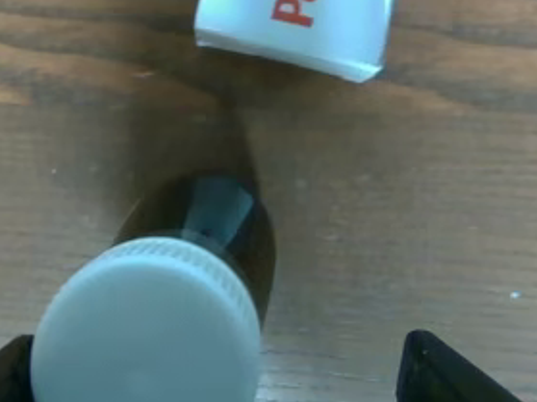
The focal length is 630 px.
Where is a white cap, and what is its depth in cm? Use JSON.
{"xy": [149, 335], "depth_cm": 7.8}
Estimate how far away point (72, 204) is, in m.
0.193
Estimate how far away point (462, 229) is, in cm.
18.6
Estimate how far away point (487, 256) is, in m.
0.185
